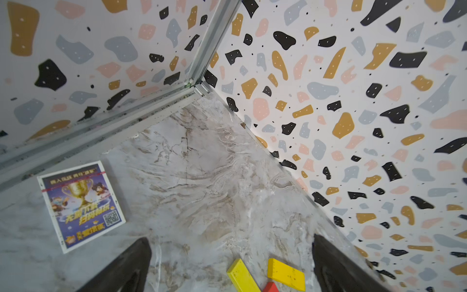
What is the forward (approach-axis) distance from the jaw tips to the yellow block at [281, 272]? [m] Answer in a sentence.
Moving straight along its axis, the tool tip reaches the level of the yellow block at [281, 272] after 0.121 m.

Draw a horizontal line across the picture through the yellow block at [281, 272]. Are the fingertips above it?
Yes.

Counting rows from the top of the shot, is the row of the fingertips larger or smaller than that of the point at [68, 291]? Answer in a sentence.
The row number is smaller for the fingertips.

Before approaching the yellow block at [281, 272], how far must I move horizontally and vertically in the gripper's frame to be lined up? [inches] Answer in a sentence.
Move the gripper 3.8 in to the right and 9.7 in down.

